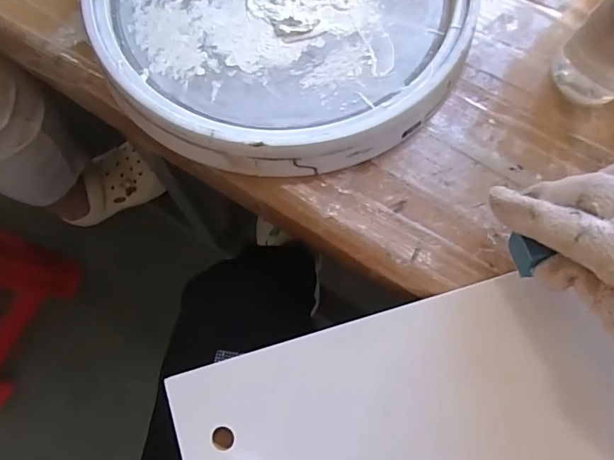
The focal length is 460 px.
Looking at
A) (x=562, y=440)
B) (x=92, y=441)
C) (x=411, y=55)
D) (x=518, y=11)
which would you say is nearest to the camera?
(x=562, y=440)

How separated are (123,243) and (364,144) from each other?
927 mm

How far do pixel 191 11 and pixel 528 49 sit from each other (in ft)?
0.862

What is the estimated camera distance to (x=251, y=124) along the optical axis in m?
0.315

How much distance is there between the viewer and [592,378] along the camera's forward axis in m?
0.278

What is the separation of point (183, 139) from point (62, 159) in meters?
0.376

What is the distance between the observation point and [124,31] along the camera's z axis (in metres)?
0.339

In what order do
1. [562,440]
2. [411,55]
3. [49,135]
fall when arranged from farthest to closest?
1. [49,135]
2. [411,55]
3. [562,440]

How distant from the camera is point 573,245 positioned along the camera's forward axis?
0.742ft

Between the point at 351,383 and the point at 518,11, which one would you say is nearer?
the point at 351,383

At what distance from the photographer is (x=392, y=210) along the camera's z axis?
32.0cm

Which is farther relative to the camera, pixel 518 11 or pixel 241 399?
pixel 518 11

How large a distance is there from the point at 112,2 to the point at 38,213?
76.4 cm

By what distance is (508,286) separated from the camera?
0.289m

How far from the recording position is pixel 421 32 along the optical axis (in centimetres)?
34.2

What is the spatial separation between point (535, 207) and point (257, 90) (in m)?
0.195

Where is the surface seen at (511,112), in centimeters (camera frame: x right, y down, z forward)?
(15.2, -8.9, 34.8)

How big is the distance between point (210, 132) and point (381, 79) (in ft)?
0.425

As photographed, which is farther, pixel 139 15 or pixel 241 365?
pixel 139 15

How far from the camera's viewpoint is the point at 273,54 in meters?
0.334

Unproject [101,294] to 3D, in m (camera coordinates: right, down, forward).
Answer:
(-0.501, 0.156, 1.090)

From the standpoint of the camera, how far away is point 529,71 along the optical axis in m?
0.358

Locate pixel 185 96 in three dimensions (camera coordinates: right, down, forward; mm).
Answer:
(-87, -96, 322)
